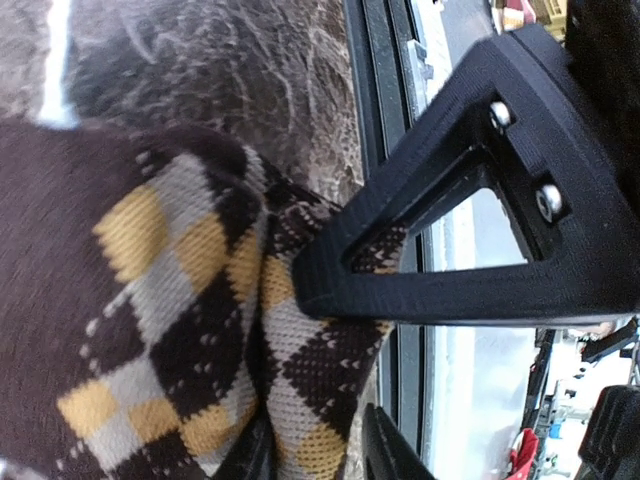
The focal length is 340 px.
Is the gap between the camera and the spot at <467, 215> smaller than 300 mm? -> yes
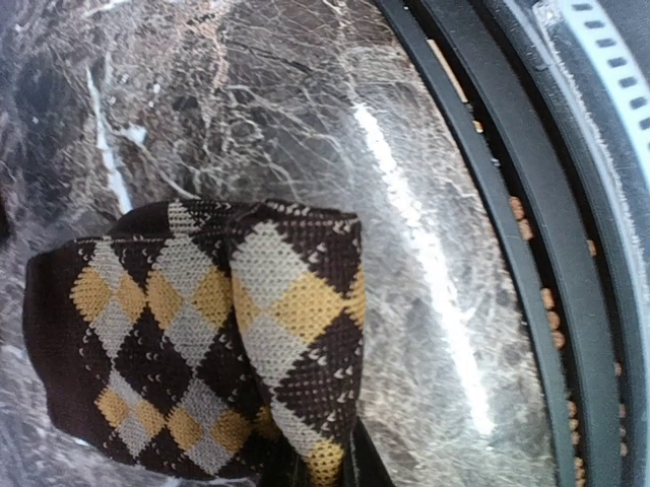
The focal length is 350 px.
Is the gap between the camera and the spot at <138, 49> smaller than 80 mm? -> no
